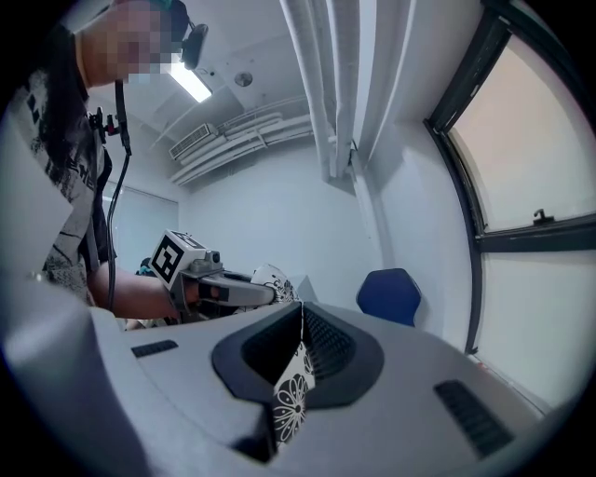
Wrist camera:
**farther from camera: the spot at [400, 215] or the spot at [263, 160]?**
the spot at [263, 160]

**Please tell me whether the spot at [333, 283] or the spot at [386, 268] is farther from the camera.**
the spot at [333, 283]

**dist the spot at [263, 160] to the spot at [400, 215]?**
2.13 meters

**What's the depth of the spot at [196, 160] in this frame?**
1.83 meters

**Compute the depth of the spot at [333, 133] in camera coordinates.**
1.59 meters

**Find the distance between the spot at [247, 211] and the camera.**
2.11 meters

